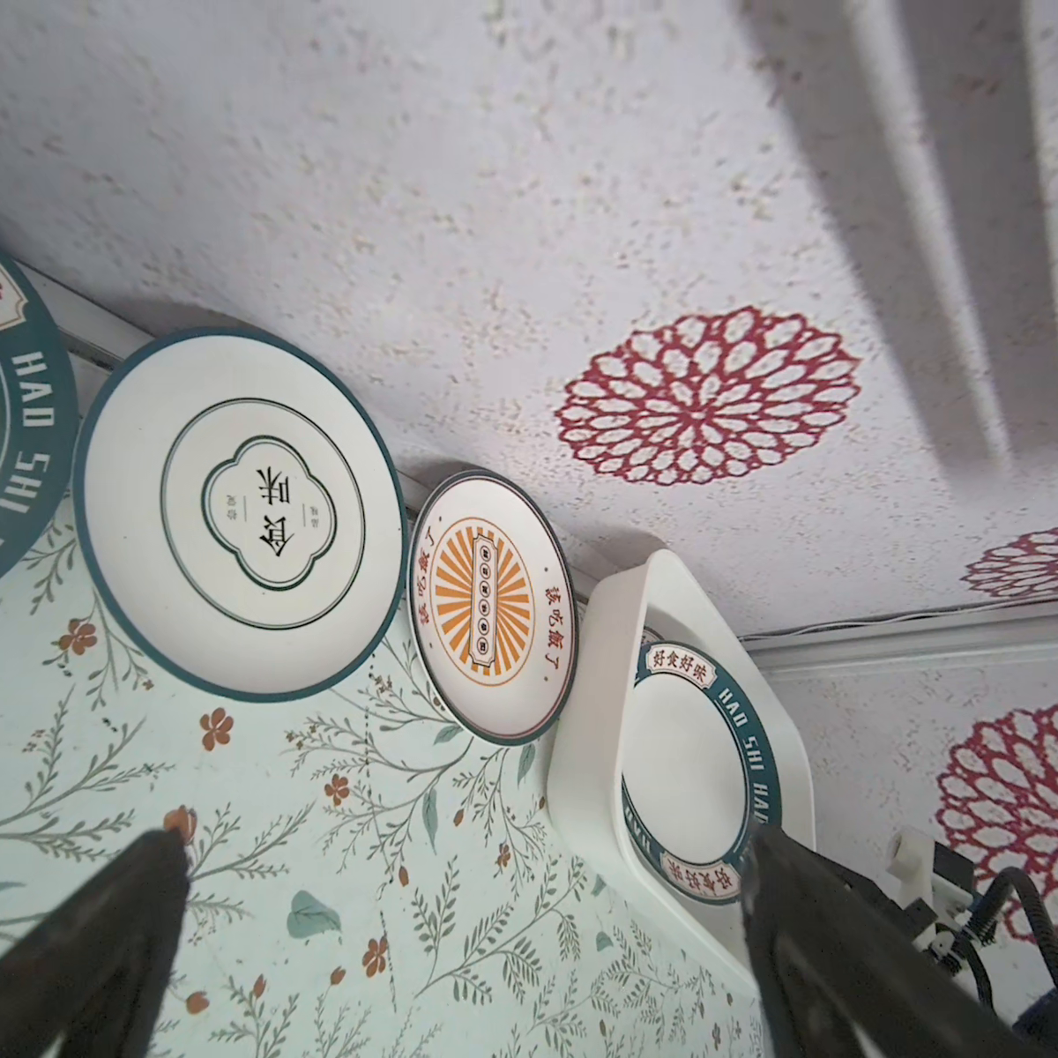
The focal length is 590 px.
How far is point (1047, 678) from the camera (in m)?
0.566
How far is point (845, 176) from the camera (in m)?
0.227
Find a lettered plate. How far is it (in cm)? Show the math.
Position in the image: (238, 490)
Edges: (239, 331), (239, 698)
Apparent size = 698 − 331 = 367 px
Actual size ≈ 17.5 cm
Distance from the camera = focal length × actual size / apparent size = 590 × 17.5 / 367 = 28.1 cm
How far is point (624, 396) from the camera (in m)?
0.357
